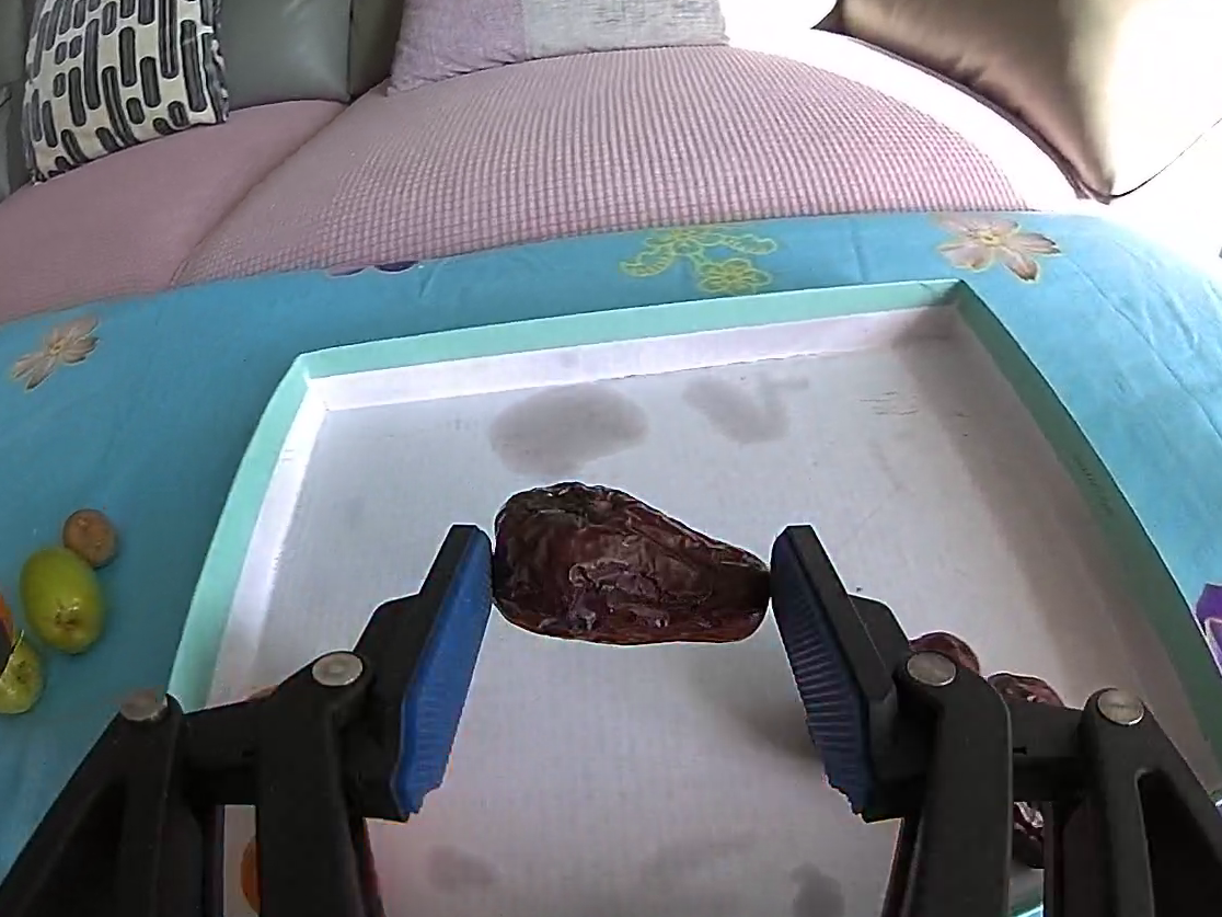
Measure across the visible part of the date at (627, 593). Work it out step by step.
Physical size ≈ 2.8 cm
Edges: (622, 646), (638, 500)
Apparent size = sqrt((638 - 622)^2 + (646 - 500)^2) = 147 px
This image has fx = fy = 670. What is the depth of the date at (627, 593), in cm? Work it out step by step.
Distance from the camera = focal length * physical size / apparent size = 670 * 2.8 / 147 = 12.8 cm
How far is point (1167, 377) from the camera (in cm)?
24.1
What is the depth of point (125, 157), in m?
0.661
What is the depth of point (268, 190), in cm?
51.3
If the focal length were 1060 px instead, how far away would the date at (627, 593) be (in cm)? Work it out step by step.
Distance from the camera = focal length * physical size / apparent size = 1060 * 2.8 / 147 = 20.2 cm
